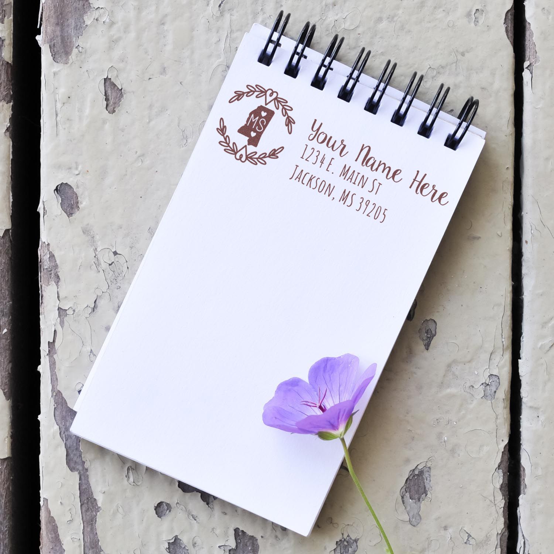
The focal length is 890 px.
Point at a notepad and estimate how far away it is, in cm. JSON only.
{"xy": [273, 277], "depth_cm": 26.6}
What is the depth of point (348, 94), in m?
0.265
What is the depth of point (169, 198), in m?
0.271
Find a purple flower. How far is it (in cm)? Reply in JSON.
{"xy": [320, 398], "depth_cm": 25.7}
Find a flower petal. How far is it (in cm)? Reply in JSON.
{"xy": [328, 419], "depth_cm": 25.2}
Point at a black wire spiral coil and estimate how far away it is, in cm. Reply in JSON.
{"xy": [355, 76], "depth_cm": 26.7}
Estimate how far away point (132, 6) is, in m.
0.274
